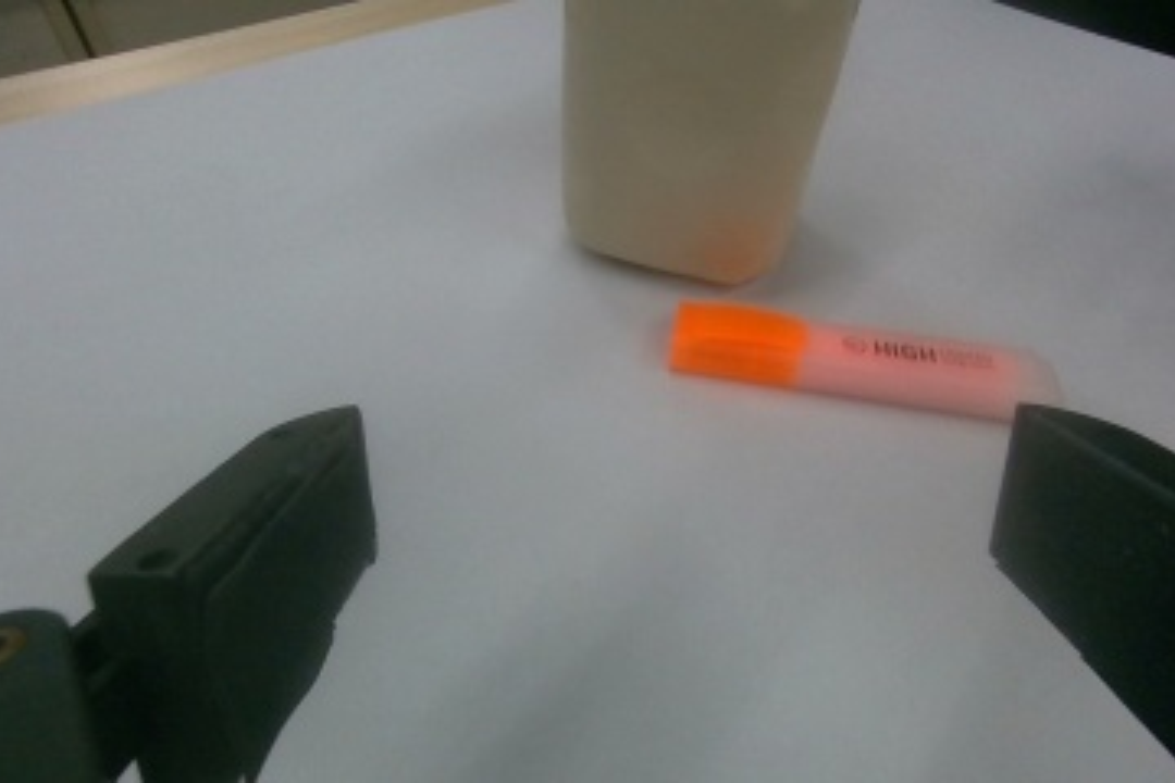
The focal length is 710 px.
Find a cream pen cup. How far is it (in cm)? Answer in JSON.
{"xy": [703, 76], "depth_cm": 19.4}
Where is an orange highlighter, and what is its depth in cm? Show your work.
Pixel: (742, 344)
Edges: (673, 332), (1060, 392)
Size in the image = √((1060 − 673)² + (392 − 332)²) = 392 px
Actual size ≈ 12.1 cm
Distance from the camera = focal length × actual size / size in the image = 710 × 12.1 / 392 = 21.9 cm
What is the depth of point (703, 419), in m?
0.214
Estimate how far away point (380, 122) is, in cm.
31.6
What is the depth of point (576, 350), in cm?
22.9
